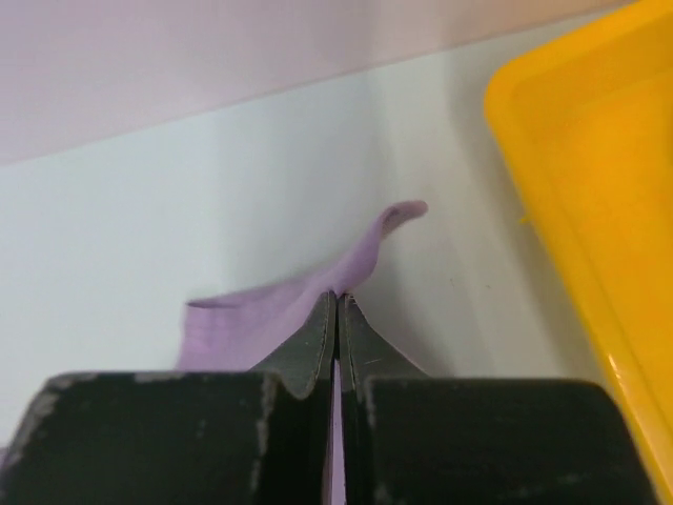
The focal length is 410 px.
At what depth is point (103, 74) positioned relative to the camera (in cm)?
23.1

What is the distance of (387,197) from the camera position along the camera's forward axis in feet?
0.840

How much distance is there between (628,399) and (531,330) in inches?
2.42

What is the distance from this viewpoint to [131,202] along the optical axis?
0.304 m

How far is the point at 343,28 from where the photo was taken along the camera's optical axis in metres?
0.222

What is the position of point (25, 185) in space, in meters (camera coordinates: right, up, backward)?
(-0.247, 0.052, -0.330)

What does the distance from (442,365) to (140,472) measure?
0.226m

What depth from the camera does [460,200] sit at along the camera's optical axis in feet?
0.804

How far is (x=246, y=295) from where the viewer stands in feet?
0.883

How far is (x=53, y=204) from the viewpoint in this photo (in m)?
0.322

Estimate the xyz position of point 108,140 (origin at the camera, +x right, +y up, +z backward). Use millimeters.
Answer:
(-168, 83, -307)

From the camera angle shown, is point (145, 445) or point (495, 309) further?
point (495, 309)

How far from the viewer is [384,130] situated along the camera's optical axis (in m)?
0.261

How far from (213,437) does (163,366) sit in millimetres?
282

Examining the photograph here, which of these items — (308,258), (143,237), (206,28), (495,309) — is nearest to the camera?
(206,28)

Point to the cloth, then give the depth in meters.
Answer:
[264, 309], 0.264 meters

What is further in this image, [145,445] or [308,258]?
[308,258]

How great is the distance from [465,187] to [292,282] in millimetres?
120
